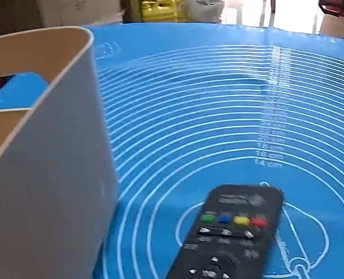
Please report the distance between the lens and the surface at x=206, y=246. (in cm) Number only.
Answer: 16.5
Please report the distance between the lens and the surface at x=65, y=170. (in cm) Number only.
Answer: 14.4
Please report the distance between the lens and the surface at x=7, y=186. (in cm) Number only.
Answer: 10.1
Please report the distance between the lens and the surface at x=23, y=220. (in cm) Number only.
Answer: 11.2
Please report the distance between the lens and the surface at x=43, y=34. (in cm) Number only.
Answer: 19.1
Please report the distance between the lens and the surface at x=241, y=0. (in cm) Number only.
Answer: 198.9
